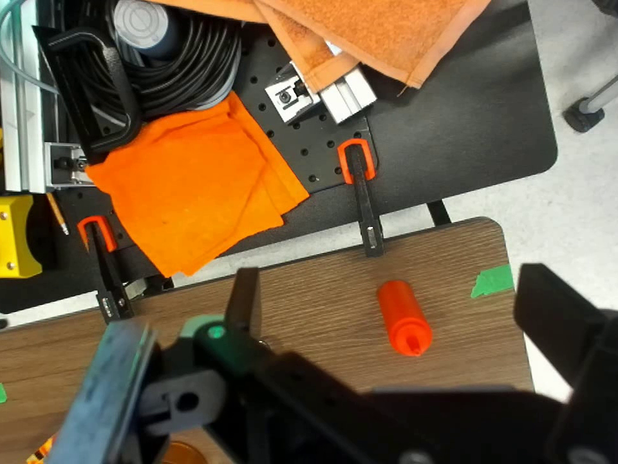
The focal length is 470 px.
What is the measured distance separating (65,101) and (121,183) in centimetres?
8.2

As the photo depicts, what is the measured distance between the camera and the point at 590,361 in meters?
0.096

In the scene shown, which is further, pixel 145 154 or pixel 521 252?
pixel 521 252

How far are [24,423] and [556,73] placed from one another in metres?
1.173

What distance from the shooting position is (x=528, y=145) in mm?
427

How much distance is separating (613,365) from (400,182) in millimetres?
357

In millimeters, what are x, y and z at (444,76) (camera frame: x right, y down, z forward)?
(120, -138, 421)

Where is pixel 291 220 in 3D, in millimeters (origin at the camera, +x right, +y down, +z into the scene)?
(-17, -12, 460)

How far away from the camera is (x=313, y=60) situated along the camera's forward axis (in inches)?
14.44

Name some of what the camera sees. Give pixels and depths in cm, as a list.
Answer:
- black perforated board (319, 161): 43.5 cm

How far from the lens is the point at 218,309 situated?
49.3cm

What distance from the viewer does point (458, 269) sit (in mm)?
460

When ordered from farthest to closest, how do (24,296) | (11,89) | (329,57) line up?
1. (24,296)
2. (11,89)
3. (329,57)

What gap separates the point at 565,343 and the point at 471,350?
0.367 metres

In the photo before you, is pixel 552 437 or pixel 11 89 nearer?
pixel 552 437

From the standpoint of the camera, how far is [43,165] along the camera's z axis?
0.419 metres

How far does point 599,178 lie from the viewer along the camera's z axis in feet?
3.607

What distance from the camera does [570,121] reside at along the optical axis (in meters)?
1.064
